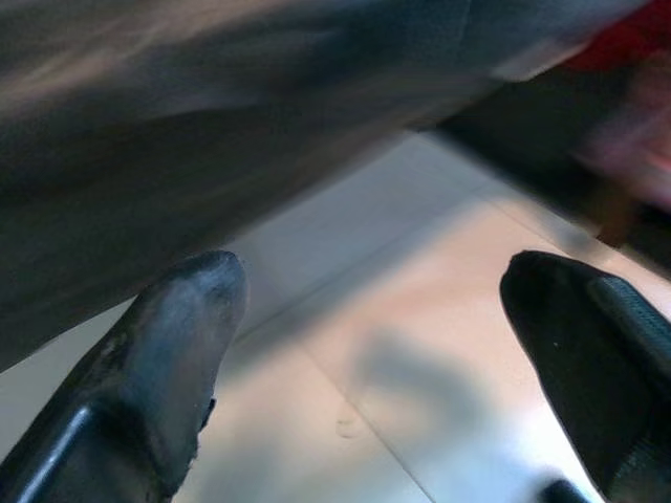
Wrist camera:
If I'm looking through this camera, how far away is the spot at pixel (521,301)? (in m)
0.10 metres
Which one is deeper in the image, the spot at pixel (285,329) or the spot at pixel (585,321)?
the spot at pixel (285,329)
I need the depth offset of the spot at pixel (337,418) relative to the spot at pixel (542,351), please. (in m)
0.70 metres
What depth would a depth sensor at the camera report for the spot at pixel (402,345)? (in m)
0.85 metres
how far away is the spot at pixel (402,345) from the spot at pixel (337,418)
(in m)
0.19 metres
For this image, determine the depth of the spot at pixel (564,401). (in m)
0.08 metres
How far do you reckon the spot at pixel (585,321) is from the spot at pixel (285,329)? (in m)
0.87 metres
